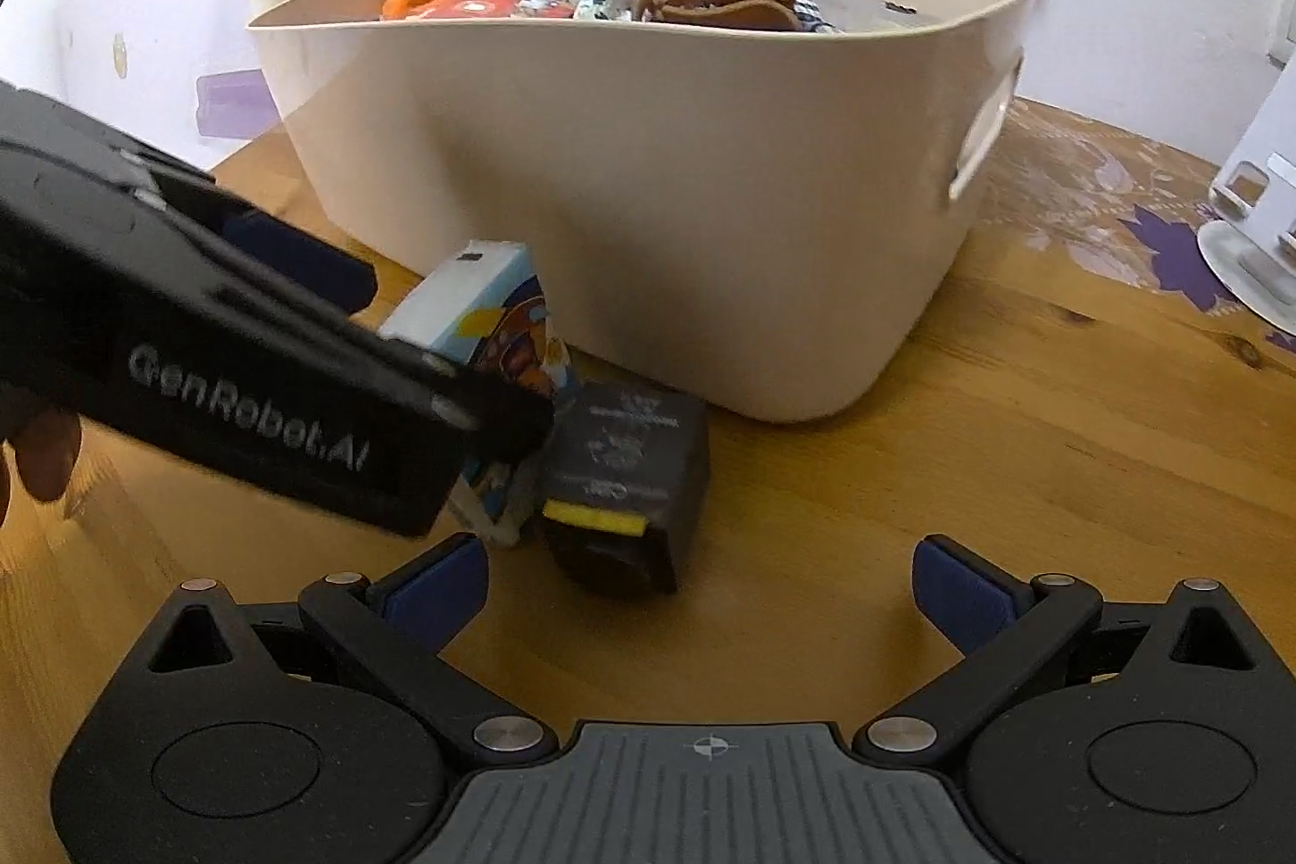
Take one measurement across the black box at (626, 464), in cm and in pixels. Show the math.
True size: about 5.3 cm
Edge pixels: (597, 590), (647, 381)
Size in the image = sqrt((647 - 597)^2 + (590 - 381)^2) = 215 px
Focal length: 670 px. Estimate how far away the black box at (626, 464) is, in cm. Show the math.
Distance from the camera = focal length * true size / size in the image = 670 * 5.3 / 215 = 16.5 cm
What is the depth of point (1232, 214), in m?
0.22
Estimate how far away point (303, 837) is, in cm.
3.8
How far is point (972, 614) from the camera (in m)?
0.10
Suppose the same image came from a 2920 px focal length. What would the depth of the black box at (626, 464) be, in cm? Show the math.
Distance from the camera = focal length * true size / size in the image = 2920 * 5.3 / 215 = 72.0 cm
